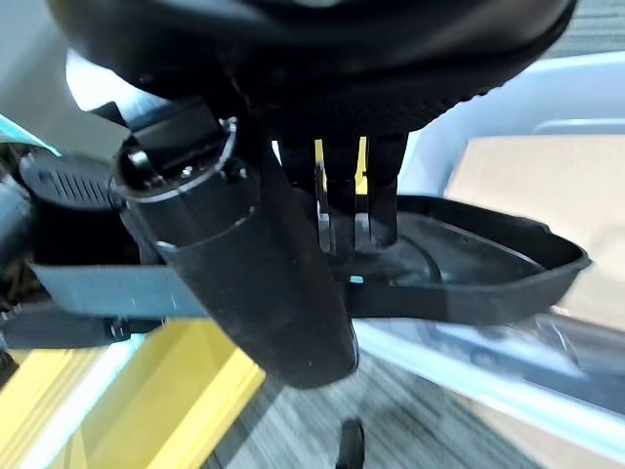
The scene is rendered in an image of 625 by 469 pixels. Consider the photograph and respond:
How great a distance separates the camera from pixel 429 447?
0.620 metres

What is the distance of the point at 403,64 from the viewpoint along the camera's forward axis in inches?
2.00

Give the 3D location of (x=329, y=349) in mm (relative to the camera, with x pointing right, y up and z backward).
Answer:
(6, -32, -89)

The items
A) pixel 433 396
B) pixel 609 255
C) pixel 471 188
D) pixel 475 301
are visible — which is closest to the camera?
pixel 475 301

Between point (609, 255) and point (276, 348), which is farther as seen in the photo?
point (609, 255)

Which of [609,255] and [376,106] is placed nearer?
[376,106]

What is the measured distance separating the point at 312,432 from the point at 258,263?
85.1cm

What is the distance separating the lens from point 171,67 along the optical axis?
47 millimetres

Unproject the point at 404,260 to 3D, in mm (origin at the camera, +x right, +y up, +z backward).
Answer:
(43, -8, -136)

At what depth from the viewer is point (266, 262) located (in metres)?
0.067

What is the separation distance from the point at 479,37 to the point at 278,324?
72 mm

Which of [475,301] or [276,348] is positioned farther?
[475,301]

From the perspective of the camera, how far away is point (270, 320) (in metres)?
0.076

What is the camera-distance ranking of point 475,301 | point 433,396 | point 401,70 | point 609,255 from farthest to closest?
point 433,396
point 609,255
point 475,301
point 401,70

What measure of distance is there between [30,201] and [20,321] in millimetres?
61

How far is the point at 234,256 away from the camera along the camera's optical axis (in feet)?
0.207

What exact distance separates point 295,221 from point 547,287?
120 millimetres

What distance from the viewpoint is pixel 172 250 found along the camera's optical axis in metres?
0.060

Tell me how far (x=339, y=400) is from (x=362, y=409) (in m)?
0.068

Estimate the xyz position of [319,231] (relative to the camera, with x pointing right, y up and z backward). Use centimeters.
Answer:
(0.4, 0.5, -12.5)

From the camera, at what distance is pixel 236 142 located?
55 mm

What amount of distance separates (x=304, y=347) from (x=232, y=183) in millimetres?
52

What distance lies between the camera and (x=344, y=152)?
4.33 inches
